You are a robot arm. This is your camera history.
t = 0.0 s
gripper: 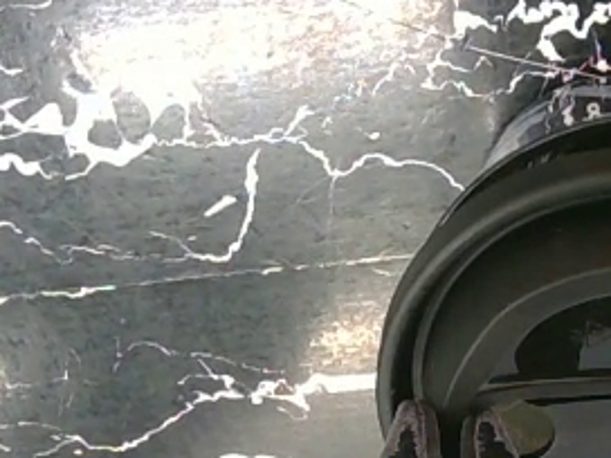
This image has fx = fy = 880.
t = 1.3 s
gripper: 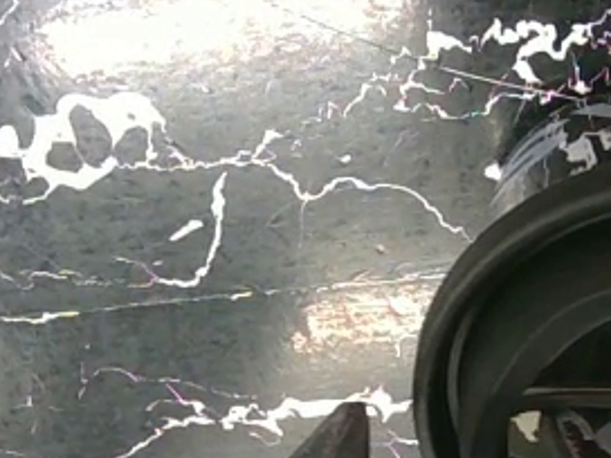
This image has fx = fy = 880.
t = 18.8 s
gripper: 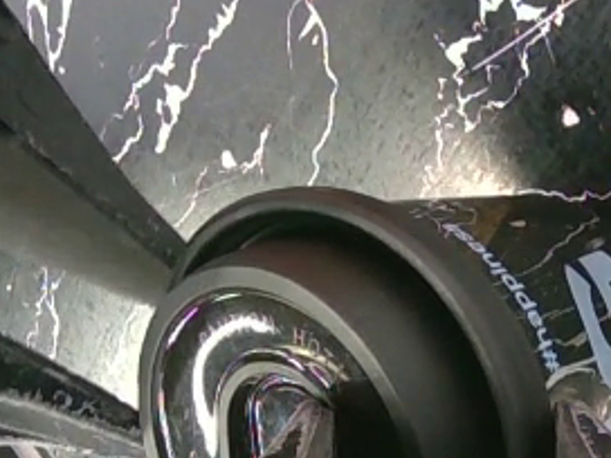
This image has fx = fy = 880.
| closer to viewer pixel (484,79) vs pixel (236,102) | pixel (484,79) |
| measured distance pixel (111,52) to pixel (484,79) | 15.6 cm |
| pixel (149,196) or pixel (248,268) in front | pixel (248,268) |
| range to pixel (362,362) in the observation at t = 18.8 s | 13.1 cm |
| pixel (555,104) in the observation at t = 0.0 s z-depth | 22.3 cm |
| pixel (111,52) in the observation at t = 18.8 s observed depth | 33.5 cm |
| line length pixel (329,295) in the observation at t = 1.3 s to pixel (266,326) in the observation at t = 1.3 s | 2.3 cm |
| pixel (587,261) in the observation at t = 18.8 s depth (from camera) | 18.0 cm |
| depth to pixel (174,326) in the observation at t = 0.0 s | 29.1 cm |
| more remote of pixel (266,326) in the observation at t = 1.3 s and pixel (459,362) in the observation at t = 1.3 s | pixel (266,326) in the observation at t = 1.3 s |
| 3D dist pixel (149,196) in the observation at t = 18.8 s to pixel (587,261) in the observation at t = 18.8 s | 19.4 cm |
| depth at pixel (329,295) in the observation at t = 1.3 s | 26.1 cm |
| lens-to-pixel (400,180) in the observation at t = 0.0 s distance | 25.5 cm |
